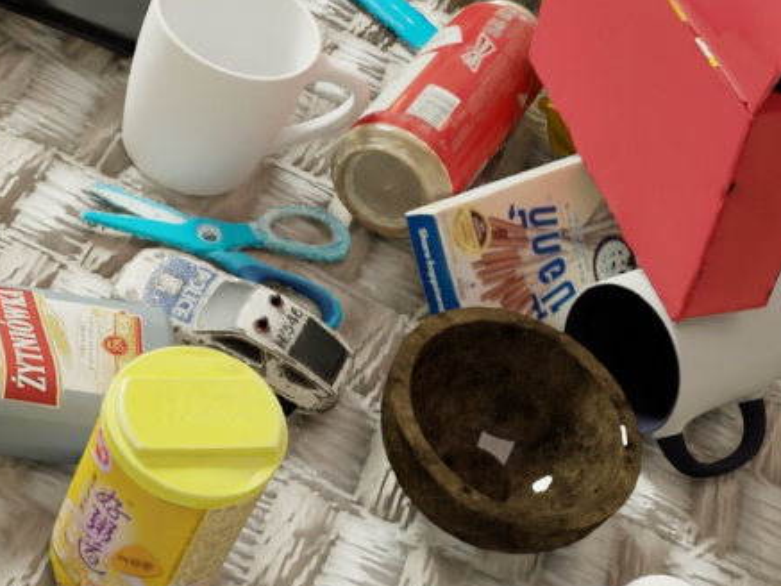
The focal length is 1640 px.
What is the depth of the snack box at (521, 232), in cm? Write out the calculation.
Opposite edges: (424, 291), (618, 225)
Physical size ≈ 10.5 cm
Size in pixels = √((618 - 424)² + (291 - 225)²) = 205 px
Depth = focal length × physical size / size in pixels = 1640 × 10.5 / 205 = 84.0 cm
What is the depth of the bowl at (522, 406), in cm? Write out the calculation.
Opposite edges: (380, 432), (639, 432)
Physical size ≈ 11.7 cm
Size in pixels = 639 - 380 = 259 px
Depth = focal length × physical size / size in pixels = 1640 × 11.7 / 259 = 74.1 cm
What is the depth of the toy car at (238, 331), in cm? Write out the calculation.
Opposite edges: (128, 262), (336, 402)
Physical size ≈ 11.2 cm
Size in pixels = √((336 - 128)² + (402 - 262)²) = 251 px
Depth = focal length × physical size / size in pixels = 1640 × 11.2 / 251 = 73.2 cm
